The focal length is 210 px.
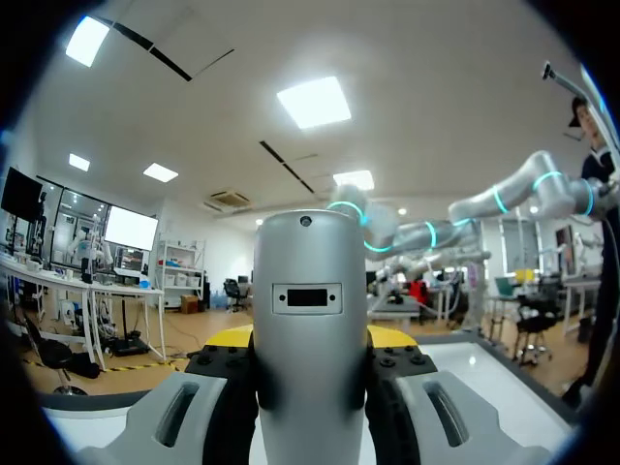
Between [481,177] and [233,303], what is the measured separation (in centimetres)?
623.6

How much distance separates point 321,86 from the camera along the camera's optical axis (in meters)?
1.473

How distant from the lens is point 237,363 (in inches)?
2.56

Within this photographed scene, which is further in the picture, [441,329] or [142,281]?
[441,329]

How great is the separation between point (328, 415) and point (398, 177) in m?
3.585

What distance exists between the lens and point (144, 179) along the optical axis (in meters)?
2.945

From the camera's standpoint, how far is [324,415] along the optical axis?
2.44 inches

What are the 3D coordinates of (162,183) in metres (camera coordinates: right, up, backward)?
(-3.096, 1.144, -3.210)

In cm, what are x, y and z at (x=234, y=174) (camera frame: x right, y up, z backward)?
(-136.5, 111.2, -320.1)

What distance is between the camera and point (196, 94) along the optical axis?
4.770 feet

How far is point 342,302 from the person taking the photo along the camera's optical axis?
0.075m

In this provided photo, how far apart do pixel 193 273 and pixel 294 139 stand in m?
4.039

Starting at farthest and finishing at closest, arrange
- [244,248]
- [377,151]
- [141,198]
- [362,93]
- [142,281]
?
[244,248] → [141,198] → [377,151] → [362,93] → [142,281]

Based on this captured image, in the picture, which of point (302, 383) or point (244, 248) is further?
point (244, 248)

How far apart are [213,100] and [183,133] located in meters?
0.757

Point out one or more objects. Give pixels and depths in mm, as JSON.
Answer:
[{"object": "probe", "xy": [310, 320], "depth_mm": 71}]

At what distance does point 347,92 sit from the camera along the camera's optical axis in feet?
5.290

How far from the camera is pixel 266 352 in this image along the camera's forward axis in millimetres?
72
